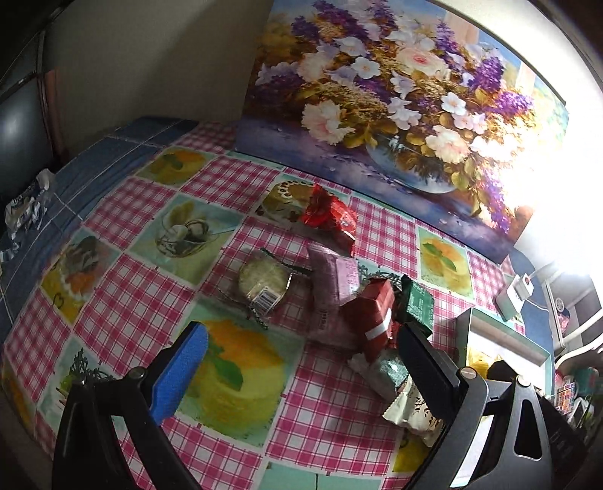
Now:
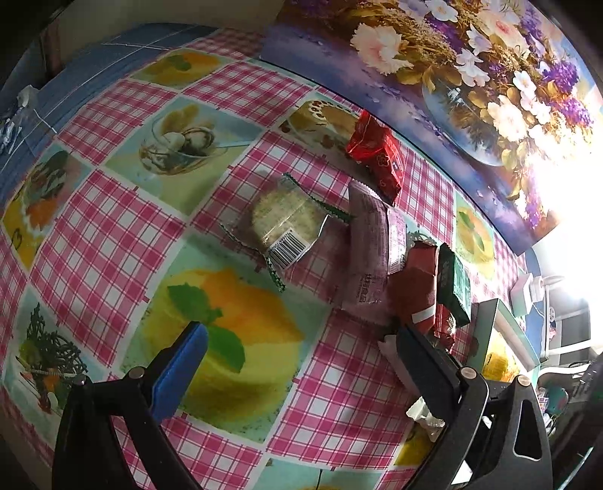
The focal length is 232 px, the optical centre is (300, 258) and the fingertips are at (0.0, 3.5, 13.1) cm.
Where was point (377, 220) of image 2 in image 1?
[328, 269]
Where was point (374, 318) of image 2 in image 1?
[340, 343]
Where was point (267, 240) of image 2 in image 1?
[250, 296]
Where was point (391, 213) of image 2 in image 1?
[339, 262]
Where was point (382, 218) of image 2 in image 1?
[331, 267]
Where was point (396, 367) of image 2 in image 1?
[370, 382]
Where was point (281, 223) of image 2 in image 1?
[259, 283]
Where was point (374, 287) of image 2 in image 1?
[330, 317]
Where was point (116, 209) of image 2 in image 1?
[143, 283]
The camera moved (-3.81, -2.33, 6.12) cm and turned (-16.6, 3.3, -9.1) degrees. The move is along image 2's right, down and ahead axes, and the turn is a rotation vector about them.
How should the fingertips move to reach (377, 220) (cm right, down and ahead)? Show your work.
Match in image 1: (328, 269)
Lens distortion: small
Without the rotation = (328, 269) rotated by (16.6, -3.3, 9.1) degrees = (318, 204)
Shift in x = 318 - 377 = -59 px
Pixels from centre = 318 - 300 = 18 px
Depth = (focal length * move right - pixels from centre * move ahead) / shift = (232 * (-3.81) - 18 * 6.12) / (-59) = (-883.92 - 110.16) / (-59) = -994.08 / (-59) = 16.8 cm
Right of the camera ~ 5.9 cm
Down from the camera ~ -2.9 cm
Offset = (right, down, depth) - fingertips = (5.9, -2.9, 16.8) - (0.0, 3.5, 13.1) = (5.9, -6.4, 3.7) cm
Between the fingers? no
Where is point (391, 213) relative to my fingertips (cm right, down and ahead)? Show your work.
Match in image 1: (339, 262)
Lens distortion: too large to triangulate
Depth by eye ~ 16.5 cm
Right of the camera ~ 6.9 cm
Down from the camera ~ -3.5 cm
Offset = (right, down, depth) - fingertips = (6.9, -3.5, 16.5) - (0.0, 3.5, 13.1) = (6.9, -7.0, 3.4) cm
Between the fingers? no
